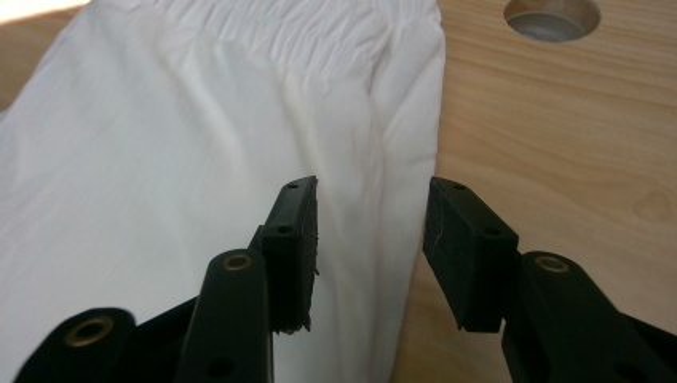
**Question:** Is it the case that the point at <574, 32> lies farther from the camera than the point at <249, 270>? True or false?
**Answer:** True

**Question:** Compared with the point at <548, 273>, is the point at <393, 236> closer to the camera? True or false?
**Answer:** False

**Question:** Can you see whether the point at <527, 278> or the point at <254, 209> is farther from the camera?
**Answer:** point at <254, 209>

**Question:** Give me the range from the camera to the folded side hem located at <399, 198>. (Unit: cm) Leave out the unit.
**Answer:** 14.5

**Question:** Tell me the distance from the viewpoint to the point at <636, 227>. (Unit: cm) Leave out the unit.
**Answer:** 13.3

